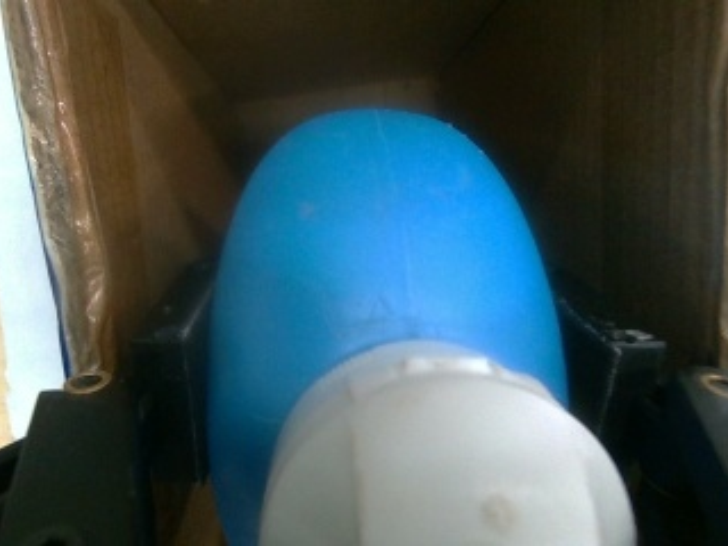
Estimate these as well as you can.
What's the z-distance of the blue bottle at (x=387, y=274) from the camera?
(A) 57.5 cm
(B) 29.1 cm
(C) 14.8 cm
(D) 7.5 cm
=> D
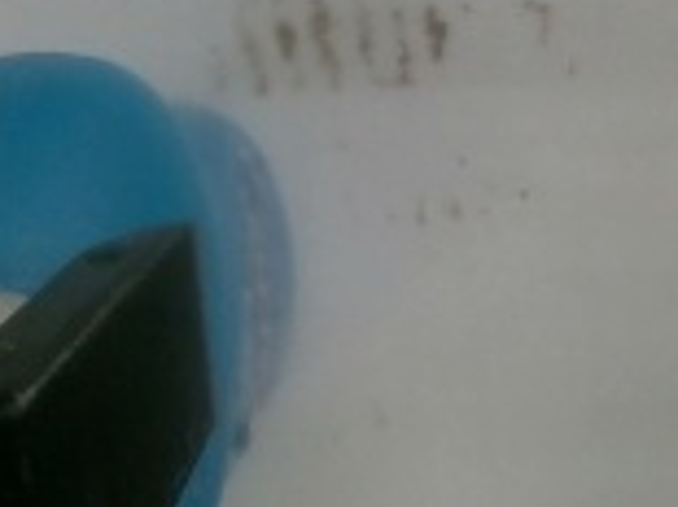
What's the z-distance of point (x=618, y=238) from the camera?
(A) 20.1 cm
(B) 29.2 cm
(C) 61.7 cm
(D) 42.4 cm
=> B
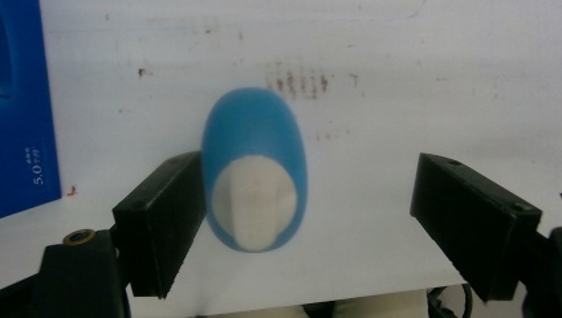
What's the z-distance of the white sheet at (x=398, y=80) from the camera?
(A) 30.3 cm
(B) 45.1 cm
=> A
